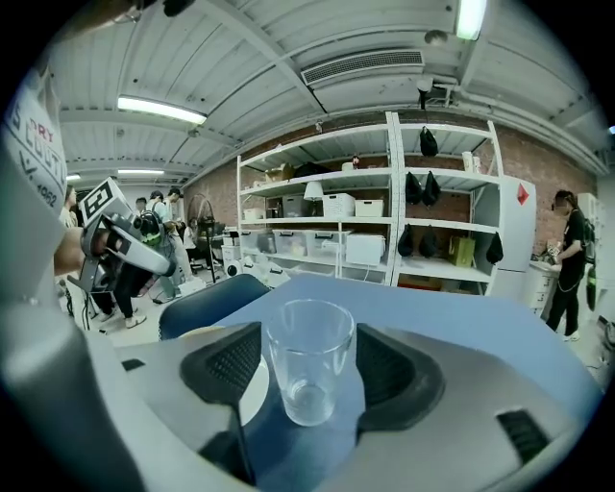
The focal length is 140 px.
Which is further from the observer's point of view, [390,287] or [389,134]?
[389,134]

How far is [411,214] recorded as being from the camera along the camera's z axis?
57.61 inches

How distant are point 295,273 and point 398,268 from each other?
3.365ft

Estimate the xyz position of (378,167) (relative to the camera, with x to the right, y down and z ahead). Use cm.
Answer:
(86.2, -100.4, 152.2)

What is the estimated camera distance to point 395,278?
113.7cm

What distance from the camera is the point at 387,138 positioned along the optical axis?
110.9cm

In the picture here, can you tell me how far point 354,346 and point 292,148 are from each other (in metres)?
1.76

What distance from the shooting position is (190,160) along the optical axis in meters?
2.80

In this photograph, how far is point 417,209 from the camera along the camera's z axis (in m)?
1.42

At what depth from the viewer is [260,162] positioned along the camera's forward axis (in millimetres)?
1711

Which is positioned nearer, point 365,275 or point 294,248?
point 365,275

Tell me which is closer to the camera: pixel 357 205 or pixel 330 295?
pixel 330 295

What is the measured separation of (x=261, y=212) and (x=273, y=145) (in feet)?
4.42

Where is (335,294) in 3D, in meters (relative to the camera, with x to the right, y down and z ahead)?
(0.080, 0.125, 0.392)

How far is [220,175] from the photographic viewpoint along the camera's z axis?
9.459ft

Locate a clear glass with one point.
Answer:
(307, 380)

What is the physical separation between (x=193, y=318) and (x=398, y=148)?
1562 mm

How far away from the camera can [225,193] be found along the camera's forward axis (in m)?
2.87
